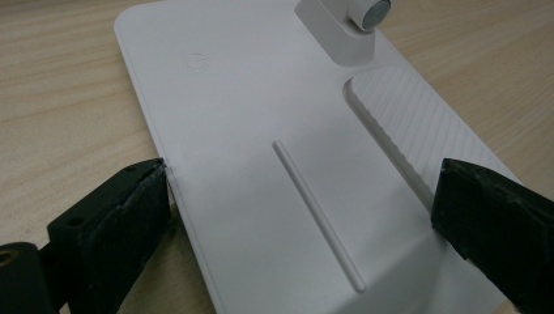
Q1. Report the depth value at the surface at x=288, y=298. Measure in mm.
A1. 73 mm or so.

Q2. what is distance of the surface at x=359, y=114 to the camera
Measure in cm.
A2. I'd estimate 10.7 cm.

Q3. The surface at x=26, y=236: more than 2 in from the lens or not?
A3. Yep

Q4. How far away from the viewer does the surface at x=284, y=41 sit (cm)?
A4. Close to 13.2 cm.

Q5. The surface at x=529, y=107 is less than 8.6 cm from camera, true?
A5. Nope

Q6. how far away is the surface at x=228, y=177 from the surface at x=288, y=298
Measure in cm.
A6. They're about 3.8 cm apart.

